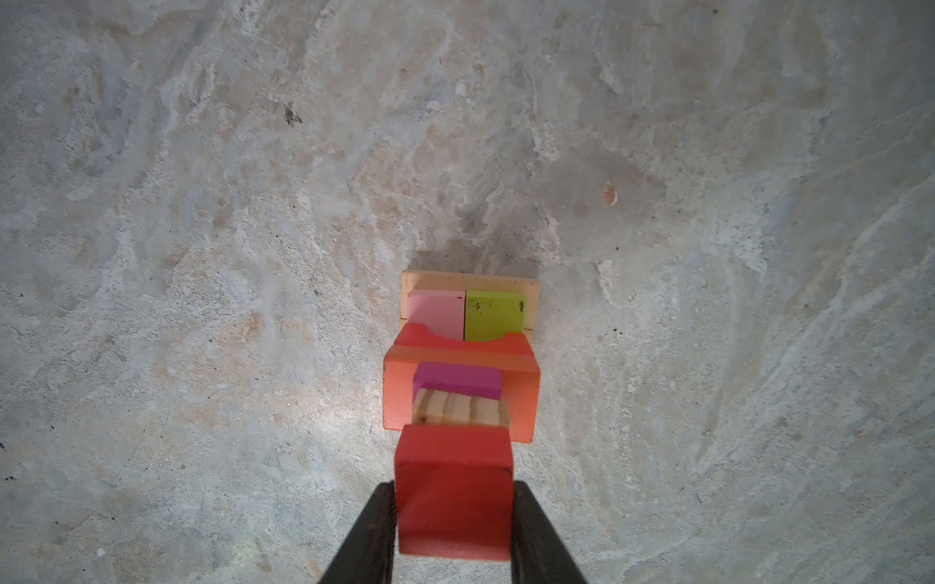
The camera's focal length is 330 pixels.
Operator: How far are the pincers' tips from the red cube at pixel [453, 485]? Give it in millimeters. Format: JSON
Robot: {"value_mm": 15}
